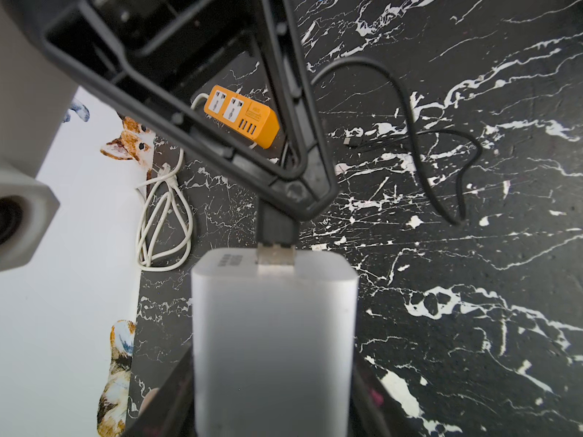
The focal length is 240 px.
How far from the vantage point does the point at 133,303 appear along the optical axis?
50.3 cm

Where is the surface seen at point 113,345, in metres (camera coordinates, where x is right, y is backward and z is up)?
(-0.355, -0.465, -0.237)

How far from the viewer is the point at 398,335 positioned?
9.49 inches

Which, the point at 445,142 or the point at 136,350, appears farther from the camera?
the point at 136,350

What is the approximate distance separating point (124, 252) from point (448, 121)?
59.5 centimetres

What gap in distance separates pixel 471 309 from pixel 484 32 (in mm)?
240

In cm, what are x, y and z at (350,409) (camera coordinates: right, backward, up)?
(1.7, -7.6, -5.4)

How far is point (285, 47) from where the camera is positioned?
66 millimetres

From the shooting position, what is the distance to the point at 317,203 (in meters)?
0.073

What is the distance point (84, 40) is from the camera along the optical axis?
0.176ft

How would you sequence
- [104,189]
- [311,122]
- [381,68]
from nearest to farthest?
1. [311,122]
2. [381,68]
3. [104,189]

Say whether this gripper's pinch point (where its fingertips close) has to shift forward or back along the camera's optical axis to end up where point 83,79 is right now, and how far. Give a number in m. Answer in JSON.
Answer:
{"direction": "back", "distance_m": 0.044}

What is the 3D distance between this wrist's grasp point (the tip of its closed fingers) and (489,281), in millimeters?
206

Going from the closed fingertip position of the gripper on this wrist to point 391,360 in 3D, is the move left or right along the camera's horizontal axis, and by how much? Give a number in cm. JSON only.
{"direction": "right", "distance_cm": 10.0}

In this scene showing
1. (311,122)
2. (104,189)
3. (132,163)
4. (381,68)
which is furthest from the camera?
(132,163)

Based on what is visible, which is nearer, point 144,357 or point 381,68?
point 381,68

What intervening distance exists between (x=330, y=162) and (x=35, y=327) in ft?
1.854

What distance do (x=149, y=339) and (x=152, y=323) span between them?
0.028 m

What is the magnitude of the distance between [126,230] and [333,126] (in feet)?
1.576

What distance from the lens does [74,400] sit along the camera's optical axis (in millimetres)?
407

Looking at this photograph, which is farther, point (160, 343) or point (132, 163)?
point (132, 163)

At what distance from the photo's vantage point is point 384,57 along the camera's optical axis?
29.3 cm

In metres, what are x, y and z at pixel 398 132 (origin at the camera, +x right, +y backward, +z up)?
(0.113, -0.271, 0.087)

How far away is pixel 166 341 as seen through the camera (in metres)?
0.417

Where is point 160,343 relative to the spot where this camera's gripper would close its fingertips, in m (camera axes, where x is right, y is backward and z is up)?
(-0.227, -0.329, -0.161)

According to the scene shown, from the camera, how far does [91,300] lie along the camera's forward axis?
0.446 meters

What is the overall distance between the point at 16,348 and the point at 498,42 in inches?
28.50
